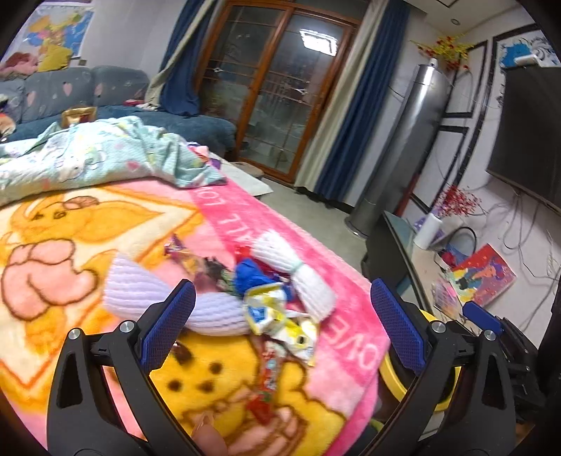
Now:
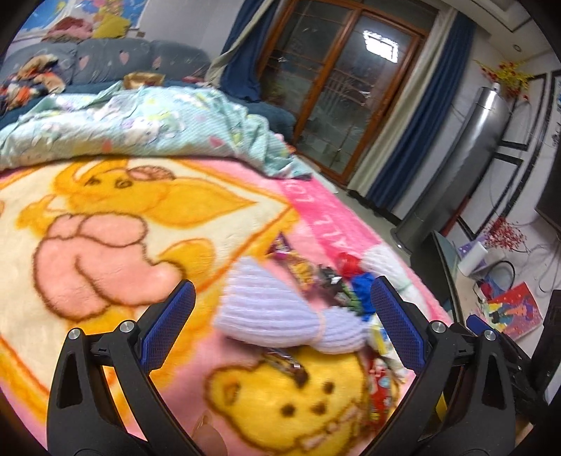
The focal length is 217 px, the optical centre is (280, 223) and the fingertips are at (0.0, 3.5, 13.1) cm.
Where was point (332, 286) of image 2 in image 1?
[214, 275]
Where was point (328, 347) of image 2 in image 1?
[199, 327]
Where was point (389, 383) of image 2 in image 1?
[275, 365]
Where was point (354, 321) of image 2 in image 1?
[229, 304]
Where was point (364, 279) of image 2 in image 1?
[242, 264]
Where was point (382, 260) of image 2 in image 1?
[269, 245]
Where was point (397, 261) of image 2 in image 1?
[289, 244]
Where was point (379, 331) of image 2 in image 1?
[248, 311]
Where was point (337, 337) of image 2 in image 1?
[206, 317]
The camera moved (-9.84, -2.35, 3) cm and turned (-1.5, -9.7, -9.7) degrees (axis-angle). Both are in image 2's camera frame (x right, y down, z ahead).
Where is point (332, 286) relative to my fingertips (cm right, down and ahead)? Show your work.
In image 1: (214, 275)
Lens distortion: too large to triangulate
Depth ≈ 21.7 cm
Right of the camera ≈ 5.5 cm
Down from the camera ≈ 6.6 cm
Offset = (right, down, depth) - fingertips = (5.5, 6.6, 21.7) - (0.0, 3.5, 13.1) = (5.5, 3.1, 8.6) cm
Would the fingertips close on that exact spot? no
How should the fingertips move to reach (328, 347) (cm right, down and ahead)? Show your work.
In image 1: (199, 327)
Lens distortion: too large to triangulate
Depth ≈ 15.5 cm
Right of the camera ≈ 4.0 cm
Down from the camera ≈ 10.3 cm
Offset = (right, down, depth) - fingertips = (4.0, 10.3, 15.5) - (0.0, 3.5, 13.1) = (4.0, 6.8, 2.4) cm
Would the fingertips close on that exact spot? no
